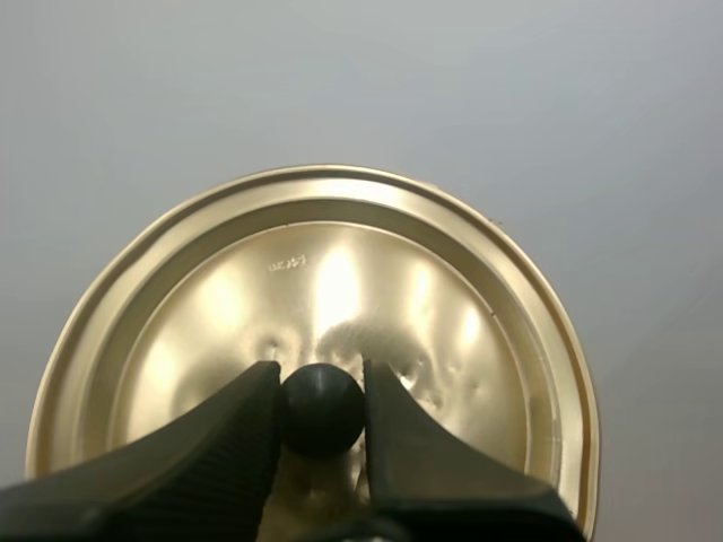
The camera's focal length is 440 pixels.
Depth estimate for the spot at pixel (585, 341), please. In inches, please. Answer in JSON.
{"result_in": 16.4}
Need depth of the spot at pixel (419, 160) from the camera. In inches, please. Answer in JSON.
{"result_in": 14.2}
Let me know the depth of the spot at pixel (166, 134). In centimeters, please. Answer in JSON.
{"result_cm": 33.9}
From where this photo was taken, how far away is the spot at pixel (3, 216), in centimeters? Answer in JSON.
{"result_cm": 32.9}
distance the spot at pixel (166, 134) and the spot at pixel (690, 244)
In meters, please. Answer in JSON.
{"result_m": 0.478}
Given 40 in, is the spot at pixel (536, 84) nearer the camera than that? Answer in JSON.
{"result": true}
